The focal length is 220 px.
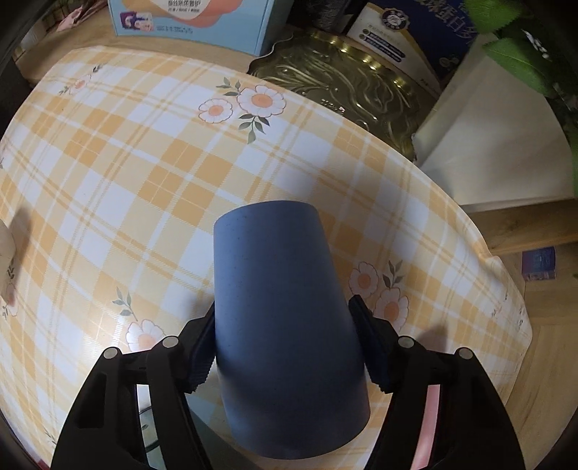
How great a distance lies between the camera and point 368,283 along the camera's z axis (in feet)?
0.51

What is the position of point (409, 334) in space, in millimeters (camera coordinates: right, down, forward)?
(106, 82, 160)

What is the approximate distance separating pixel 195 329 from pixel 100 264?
0.09m

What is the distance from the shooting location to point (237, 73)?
0.16 metres

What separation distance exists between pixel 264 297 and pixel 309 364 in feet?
0.10

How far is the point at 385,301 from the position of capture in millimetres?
158

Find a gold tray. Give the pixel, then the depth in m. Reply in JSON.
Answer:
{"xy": [350, 94], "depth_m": 0.218}

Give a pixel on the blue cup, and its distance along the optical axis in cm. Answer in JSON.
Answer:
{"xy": [285, 325], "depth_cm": 7.5}

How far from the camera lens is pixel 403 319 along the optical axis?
16.0 cm

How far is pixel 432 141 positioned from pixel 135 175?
269mm

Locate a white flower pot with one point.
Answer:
[495,152]

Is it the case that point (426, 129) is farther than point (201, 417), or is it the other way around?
point (426, 129)

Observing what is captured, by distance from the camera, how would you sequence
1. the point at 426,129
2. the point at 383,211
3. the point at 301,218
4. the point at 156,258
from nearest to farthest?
the point at 301,218 < the point at 156,258 < the point at 383,211 < the point at 426,129

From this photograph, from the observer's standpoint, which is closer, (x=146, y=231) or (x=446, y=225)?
(x=146, y=231)

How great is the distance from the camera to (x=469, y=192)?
167 mm

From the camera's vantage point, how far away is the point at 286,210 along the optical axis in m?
0.10

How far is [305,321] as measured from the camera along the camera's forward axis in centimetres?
7.7

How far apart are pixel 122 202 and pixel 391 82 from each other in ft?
1.20

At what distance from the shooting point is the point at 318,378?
67 millimetres

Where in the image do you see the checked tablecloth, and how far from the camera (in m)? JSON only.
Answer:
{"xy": [144, 173], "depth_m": 0.125}

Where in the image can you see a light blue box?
(195,18)

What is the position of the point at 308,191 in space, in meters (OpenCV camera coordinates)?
(0.015, -0.034, 0.154)
